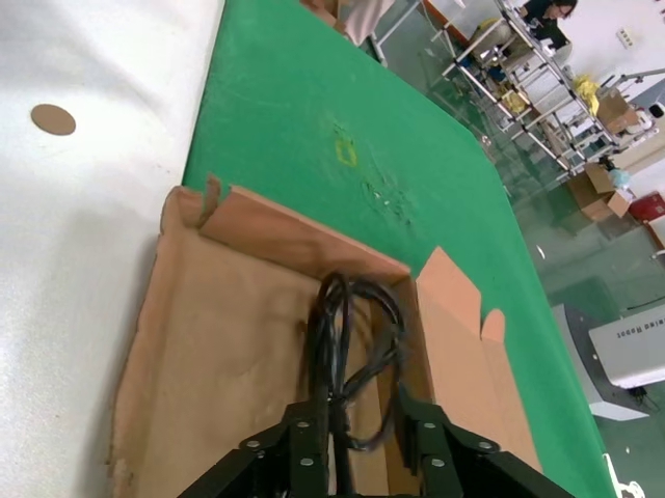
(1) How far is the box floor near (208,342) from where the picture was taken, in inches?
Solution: ~10 in
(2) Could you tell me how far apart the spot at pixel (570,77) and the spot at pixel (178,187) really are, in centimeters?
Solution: ~476 cm
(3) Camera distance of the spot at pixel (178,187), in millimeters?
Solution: ~253 mm
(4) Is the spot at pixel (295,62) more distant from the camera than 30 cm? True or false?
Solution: true
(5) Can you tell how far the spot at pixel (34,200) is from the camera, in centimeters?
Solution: ~24 cm
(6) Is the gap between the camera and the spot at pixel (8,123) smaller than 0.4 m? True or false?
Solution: true
